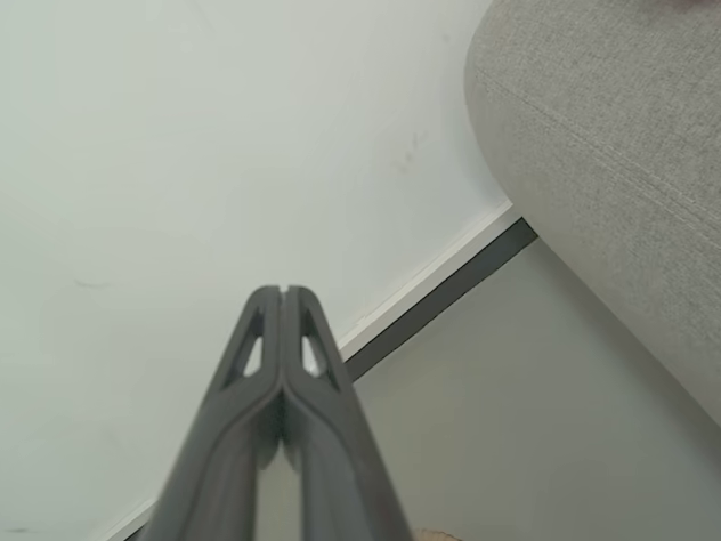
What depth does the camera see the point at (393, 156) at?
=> The image puts the point at (393, 156) at a depth of 62.4 cm.
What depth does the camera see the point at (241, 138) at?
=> The point at (241, 138) sits 56.9 cm from the camera.
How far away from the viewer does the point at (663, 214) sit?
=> Judging by eye, the point at (663, 214) is 25.2 cm from the camera.
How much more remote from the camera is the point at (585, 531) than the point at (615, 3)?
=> Subtracting the depth of the point at (615, 3) from that of the point at (585, 531) gives 21.0 cm.
